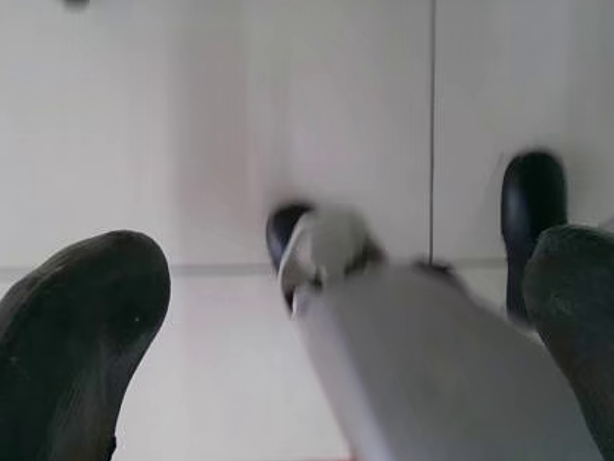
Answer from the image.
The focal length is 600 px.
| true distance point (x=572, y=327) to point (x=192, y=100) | 21.8 inches |
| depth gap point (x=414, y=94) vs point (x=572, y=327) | 21.1 inches |
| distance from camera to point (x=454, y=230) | 24.9 inches |
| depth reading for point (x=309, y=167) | 24.3 inches |
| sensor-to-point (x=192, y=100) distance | 23.7 inches |
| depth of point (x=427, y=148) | 24.7 inches |
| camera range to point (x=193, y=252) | 24.2 inches |
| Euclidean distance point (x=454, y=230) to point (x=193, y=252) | 10.7 inches |
